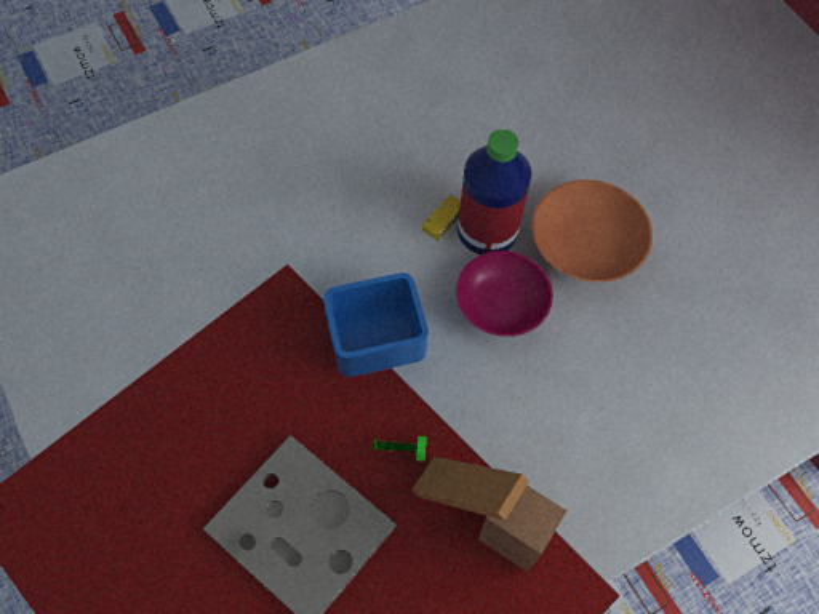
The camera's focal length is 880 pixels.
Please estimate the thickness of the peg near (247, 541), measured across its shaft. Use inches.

0.6

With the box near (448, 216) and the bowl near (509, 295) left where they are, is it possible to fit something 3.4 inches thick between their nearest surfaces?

no

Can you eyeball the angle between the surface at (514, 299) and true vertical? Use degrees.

90

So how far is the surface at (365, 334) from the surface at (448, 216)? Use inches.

6.7

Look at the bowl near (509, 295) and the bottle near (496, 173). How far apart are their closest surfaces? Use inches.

0.3

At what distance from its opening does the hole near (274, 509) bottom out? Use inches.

0.2

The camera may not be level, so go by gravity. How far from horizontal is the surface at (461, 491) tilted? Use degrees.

51

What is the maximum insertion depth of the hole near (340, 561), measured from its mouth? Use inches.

0.3

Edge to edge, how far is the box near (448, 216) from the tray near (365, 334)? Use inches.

3.1

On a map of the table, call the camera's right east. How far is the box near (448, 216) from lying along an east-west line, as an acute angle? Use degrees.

53

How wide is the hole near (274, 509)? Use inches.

0.7

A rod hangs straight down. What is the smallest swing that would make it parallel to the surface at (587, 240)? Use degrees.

90

